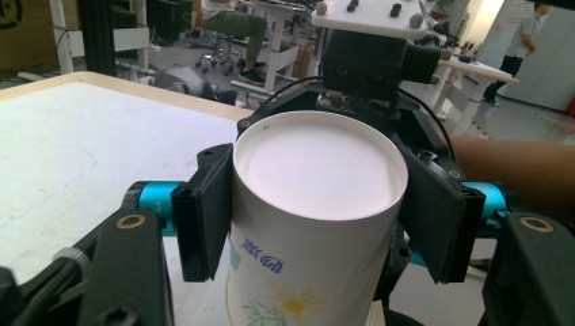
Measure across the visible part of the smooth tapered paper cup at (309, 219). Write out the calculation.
Actual span ~ 5.0 cm
Opposite edges: (232, 216), (394, 224)
Apparent span = sqrt((394 - 232)**2 + (224 - 216)**2) = 162 px
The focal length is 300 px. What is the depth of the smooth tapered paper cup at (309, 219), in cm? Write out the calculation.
Depth = focal length * actual span / apparent span = 300 * 5.0 / 162 = 9.3 cm
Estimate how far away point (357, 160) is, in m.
0.099
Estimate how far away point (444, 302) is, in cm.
92.0
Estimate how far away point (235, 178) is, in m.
0.090
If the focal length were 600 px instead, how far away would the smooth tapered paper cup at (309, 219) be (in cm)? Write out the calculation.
Depth = focal length * actual span / apparent span = 600 * 5.0 / 162 = 18.5 cm
